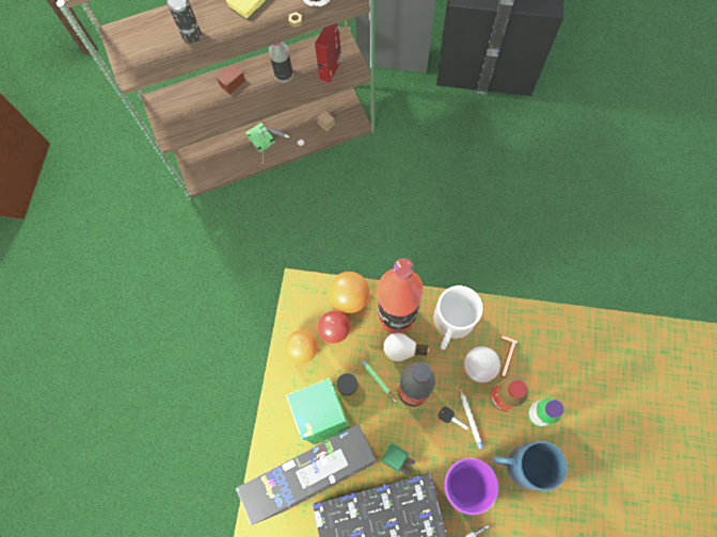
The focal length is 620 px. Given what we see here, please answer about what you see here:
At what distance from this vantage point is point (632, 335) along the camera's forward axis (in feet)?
3.948

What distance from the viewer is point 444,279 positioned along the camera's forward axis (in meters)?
2.114

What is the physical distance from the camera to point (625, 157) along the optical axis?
2.244 m

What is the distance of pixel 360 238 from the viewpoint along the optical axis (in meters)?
2.170

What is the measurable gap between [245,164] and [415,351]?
1.315 meters

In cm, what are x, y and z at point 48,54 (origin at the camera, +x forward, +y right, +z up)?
(244.4, -120.5, 83.3)

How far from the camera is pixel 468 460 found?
1068 millimetres

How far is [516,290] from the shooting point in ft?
6.874

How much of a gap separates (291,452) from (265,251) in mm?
1105

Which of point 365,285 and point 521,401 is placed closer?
point 521,401

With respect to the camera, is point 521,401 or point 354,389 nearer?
point 521,401

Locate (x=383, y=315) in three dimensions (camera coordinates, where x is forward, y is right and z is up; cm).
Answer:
(112.6, 4.6, -8.7)

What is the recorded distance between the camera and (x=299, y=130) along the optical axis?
2.292 m

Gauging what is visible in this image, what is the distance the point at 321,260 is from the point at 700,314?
4.254 feet

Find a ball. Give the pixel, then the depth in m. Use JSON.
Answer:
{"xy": [482, 364], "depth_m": 1.127}

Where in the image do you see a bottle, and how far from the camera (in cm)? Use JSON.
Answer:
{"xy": [399, 297], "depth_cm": 101.4}

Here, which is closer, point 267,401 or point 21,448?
point 267,401

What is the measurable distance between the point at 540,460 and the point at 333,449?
1.524ft

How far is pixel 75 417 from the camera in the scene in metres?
2.001
